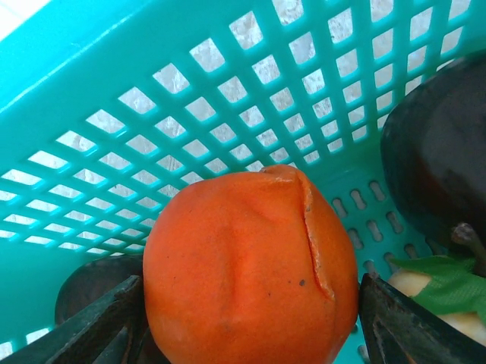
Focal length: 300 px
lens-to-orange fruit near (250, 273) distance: 8cm.
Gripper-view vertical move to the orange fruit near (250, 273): Up.
